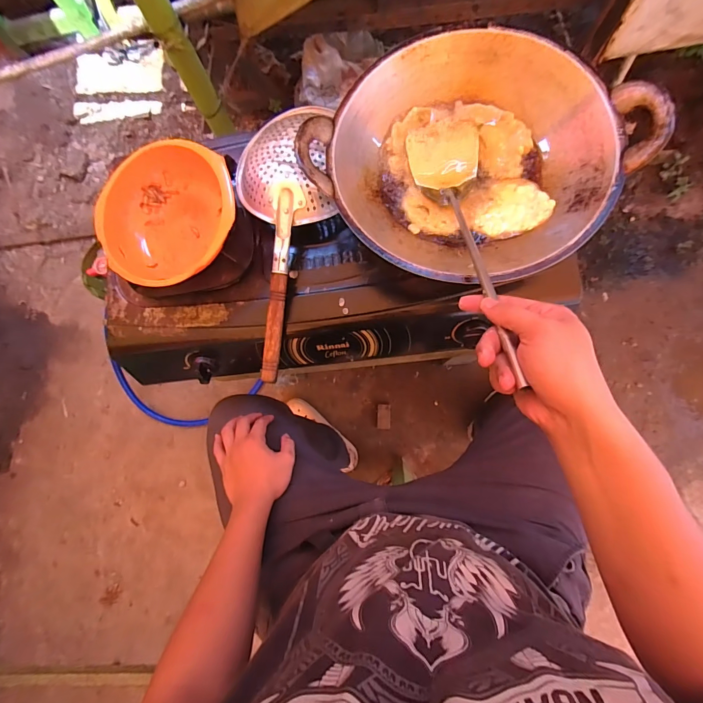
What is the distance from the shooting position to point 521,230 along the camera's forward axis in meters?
0.453

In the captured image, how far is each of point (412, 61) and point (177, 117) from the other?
1.047 meters

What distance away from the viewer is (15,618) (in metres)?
1.067

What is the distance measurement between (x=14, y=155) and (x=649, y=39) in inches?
69.85

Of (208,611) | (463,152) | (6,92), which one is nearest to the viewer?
(208,611)

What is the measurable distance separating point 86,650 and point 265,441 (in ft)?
3.411

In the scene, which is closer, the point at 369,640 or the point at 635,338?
the point at 369,640

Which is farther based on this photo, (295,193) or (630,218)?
(630,218)

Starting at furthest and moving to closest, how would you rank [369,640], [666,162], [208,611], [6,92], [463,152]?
1. [6,92]
2. [666,162]
3. [463,152]
4. [208,611]
5. [369,640]

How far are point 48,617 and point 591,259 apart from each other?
6.255 ft

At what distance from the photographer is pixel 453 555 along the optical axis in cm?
34.7

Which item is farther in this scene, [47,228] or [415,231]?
[47,228]

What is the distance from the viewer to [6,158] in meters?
1.219

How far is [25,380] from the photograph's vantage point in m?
1.210

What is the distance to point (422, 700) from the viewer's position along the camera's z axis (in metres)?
0.217

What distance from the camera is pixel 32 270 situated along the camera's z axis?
1.243m

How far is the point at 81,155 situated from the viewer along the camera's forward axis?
1.227 meters

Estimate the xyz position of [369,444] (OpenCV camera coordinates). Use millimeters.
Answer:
(55, 276, 1096)

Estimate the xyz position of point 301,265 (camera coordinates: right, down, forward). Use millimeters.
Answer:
(-75, -130, 558)

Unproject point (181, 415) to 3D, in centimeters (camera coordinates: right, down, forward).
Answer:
(-54.6, 20.6, 118.6)

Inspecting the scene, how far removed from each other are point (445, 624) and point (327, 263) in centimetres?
43.6

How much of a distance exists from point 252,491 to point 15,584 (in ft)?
3.657

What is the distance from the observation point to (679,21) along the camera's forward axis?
0.732 m
